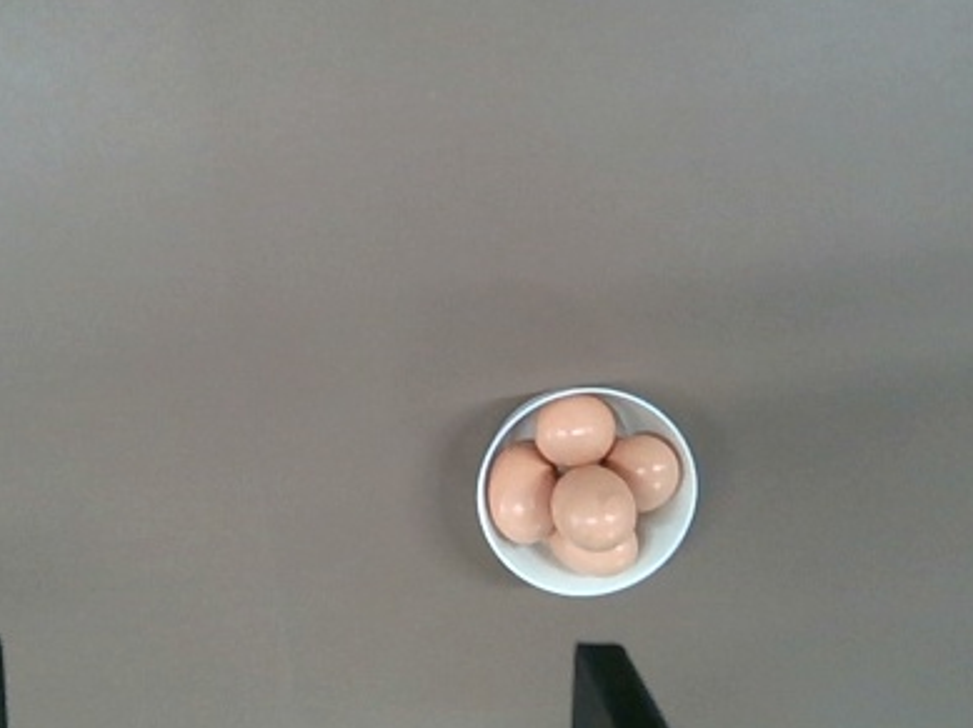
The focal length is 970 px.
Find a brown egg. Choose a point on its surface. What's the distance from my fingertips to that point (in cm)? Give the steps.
Where the fingertips would meet: at (296, 664), depth ≈ 16.4 cm
Brown egg: at (519, 476), depth ≈ 52.7 cm
Ahead = object depth - fingertip depth = 52.7 - 16.4 = 36.3 cm
Right of the fingertips ≈ 9.7 cm
Down from the fingertips ≈ 3.0 cm
Total distance = √(ahead² + right² + down²) = √(36.3² + 9.7² + 3.0²) = 37.7 cm
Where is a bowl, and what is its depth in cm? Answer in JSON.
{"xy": [664, 526], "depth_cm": 53.2}
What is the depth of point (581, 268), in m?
0.55
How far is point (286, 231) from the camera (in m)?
0.55
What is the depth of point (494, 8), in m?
0.53
